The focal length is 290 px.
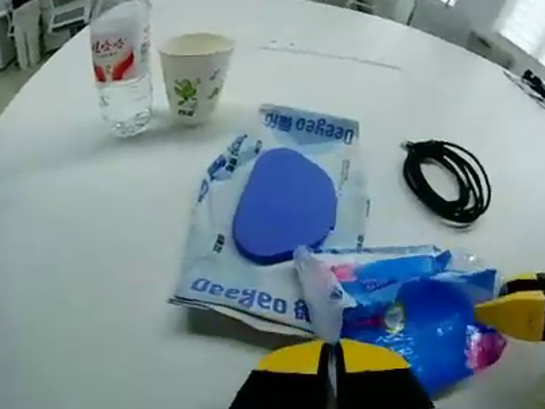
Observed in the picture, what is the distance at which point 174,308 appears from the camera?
0.556ft

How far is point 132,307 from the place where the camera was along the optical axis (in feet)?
0.542

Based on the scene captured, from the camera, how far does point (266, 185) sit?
0.229m

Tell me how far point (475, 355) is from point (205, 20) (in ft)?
2.338

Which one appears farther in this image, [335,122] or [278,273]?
[335,122]

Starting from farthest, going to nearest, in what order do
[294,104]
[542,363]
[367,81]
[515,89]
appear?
1. [515,89]
2. [367,81]
3. [294,104]
4. [542,363]

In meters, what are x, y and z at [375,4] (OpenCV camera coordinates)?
(1.031, -2.302, 2.518)

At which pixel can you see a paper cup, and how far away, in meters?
[196,77], 0.237 meters

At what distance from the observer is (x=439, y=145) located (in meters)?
0.296

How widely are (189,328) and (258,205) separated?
101 mm

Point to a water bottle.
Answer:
[120,56]

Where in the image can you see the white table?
(39, 300)

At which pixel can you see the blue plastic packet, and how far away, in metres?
(412, 305), 0.143 metres

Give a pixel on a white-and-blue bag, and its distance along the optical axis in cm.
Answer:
[212,255], 18.3 cm

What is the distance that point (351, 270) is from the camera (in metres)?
0.152

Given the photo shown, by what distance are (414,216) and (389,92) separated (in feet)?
0.857

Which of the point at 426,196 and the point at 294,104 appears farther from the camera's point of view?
the point at 294,104

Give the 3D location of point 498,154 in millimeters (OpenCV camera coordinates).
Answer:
(370, -90, 362)

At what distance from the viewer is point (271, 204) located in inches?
8.53

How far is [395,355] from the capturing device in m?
0.085

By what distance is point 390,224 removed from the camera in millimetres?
233

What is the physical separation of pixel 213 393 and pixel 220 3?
87.8 cm
